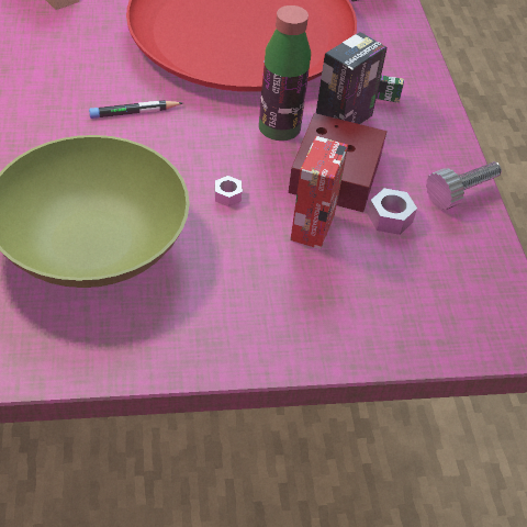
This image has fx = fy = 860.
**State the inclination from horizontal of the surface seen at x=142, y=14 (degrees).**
30

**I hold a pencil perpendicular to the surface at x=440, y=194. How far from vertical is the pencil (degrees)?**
90

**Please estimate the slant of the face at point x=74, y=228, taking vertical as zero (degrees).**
90

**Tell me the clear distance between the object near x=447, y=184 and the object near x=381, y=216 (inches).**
1.2

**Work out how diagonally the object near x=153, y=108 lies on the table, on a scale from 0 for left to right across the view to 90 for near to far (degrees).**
15

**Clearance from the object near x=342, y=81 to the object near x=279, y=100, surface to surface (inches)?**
0.6

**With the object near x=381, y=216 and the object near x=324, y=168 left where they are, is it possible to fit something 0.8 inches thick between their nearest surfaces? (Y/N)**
Y

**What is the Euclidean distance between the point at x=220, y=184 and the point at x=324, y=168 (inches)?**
5.2

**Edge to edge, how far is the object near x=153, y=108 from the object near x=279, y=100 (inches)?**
3.3

